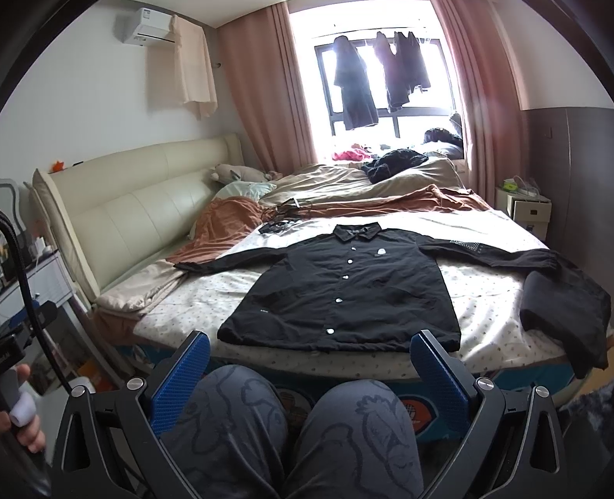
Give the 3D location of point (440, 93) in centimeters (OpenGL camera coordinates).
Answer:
(150.8, 181.9, -200.3)

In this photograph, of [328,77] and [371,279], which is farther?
[328,77]

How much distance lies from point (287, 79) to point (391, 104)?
3.097 feet

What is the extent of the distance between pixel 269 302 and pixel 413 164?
1379 millimetres

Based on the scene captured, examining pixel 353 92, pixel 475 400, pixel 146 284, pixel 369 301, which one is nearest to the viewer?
pixel 475 400

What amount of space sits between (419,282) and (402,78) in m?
2.062

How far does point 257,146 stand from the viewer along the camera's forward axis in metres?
1.935

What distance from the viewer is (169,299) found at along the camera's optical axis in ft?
2.185

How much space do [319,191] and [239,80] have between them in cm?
130.8

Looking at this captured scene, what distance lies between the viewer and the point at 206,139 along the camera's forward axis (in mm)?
1646

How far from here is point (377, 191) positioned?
127.4 cm

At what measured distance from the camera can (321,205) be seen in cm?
129.1

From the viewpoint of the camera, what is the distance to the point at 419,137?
2.297 metres

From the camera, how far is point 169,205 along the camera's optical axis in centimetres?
121.5

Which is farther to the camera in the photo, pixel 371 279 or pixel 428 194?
pixel 428 194

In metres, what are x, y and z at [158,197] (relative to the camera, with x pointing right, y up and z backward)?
(-0.839, 0.306, -1.150)

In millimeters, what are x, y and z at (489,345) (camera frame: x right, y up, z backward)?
(333, -168, -317)

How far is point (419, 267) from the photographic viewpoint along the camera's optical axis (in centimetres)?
58.7

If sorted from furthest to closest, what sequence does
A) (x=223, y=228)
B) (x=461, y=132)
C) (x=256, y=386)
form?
1. (x=461, y=132)
2. (x=223, y=228)
3. (x=256, y=386)

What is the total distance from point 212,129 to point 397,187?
1650 mm

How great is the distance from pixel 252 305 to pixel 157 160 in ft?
3.887

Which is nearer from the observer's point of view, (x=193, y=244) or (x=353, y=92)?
(x=193, y=244)

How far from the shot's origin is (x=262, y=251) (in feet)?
2.774
